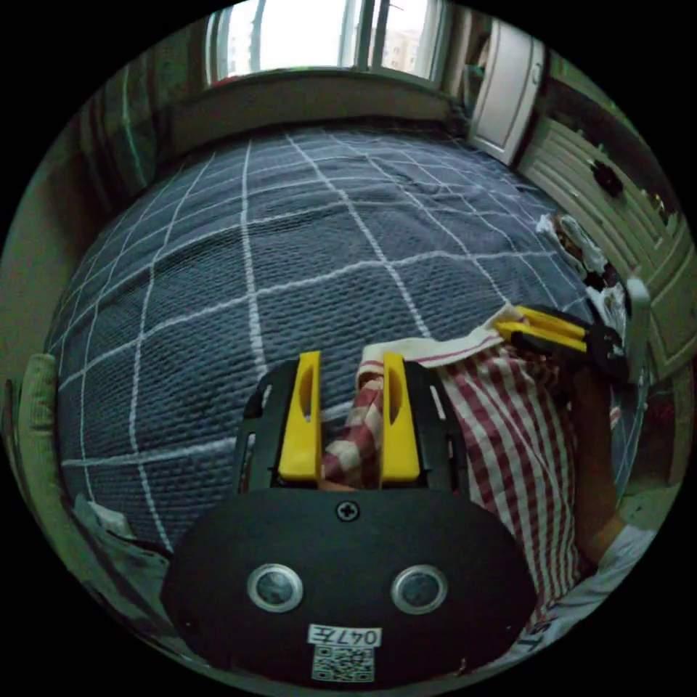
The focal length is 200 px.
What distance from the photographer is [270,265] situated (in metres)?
0.297

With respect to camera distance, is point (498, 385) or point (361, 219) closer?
point (498, 385)

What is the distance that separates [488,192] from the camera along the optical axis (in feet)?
1.864

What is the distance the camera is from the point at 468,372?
0.244m

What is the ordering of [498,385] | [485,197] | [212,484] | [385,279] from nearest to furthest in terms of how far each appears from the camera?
1. [212,484]
2. [498,385]
3. [385,279]
4. [485,197]

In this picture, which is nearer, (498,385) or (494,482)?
(494,482)

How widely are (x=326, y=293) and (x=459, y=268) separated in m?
0.271

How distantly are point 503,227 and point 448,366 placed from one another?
59.6cm

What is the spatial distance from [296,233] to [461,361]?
1.149ft

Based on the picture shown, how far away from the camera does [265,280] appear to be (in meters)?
0.285

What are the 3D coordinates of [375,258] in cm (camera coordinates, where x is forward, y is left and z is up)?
(32.5, -4.2, 16.1)

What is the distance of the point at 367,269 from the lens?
0.312 metres

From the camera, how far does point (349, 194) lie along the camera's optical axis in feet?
1.326

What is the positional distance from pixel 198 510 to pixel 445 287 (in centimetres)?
49.3

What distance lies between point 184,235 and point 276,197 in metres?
0.231

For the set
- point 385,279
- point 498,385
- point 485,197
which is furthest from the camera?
point 485,197

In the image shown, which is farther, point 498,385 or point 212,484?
point 498,385

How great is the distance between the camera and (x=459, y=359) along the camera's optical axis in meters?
0.243

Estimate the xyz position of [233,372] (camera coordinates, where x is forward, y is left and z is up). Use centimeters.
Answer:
(22.9, 14.6, -2.3)

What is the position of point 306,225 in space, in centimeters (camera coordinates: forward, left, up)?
(34.4, 8.7, 24.7)

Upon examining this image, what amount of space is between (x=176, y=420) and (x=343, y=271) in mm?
321

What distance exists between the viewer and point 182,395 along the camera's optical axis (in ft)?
0.687

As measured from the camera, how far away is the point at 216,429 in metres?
0.201
